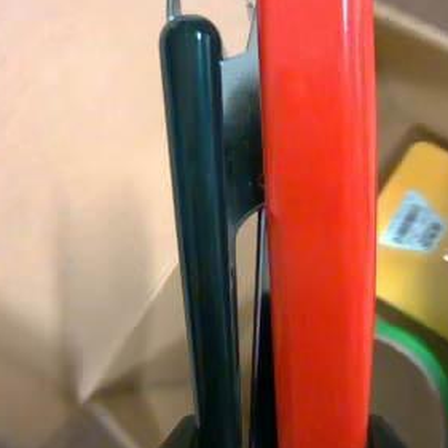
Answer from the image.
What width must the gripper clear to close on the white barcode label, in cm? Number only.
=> 2.5
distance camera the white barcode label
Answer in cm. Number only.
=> 25.3
